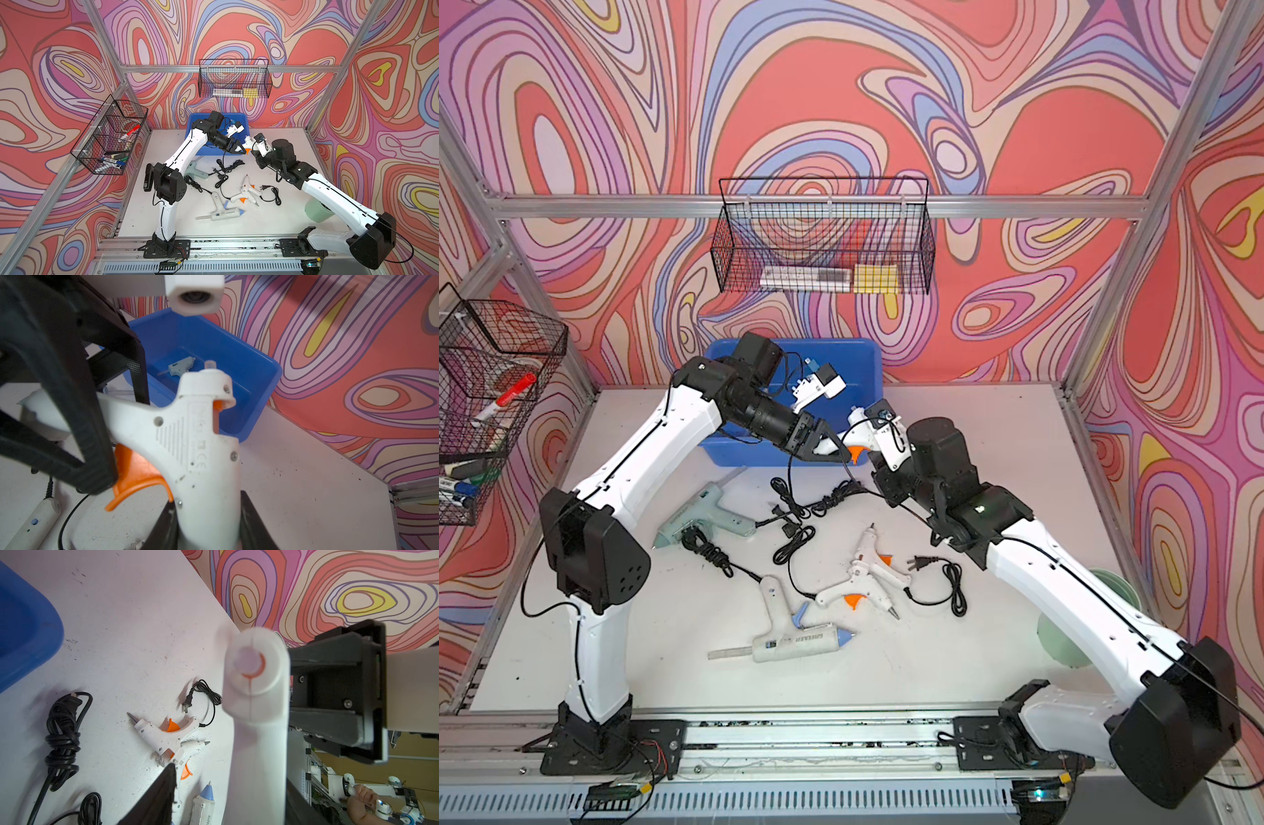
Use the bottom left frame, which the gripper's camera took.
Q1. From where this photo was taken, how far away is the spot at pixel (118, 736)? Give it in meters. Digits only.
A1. 0.268

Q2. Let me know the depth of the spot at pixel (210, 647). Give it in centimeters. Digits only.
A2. 47.6

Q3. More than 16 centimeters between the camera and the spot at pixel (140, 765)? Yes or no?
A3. Yes

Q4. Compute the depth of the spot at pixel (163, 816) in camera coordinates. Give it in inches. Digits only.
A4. 2.8

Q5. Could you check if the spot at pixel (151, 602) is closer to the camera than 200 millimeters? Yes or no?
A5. No

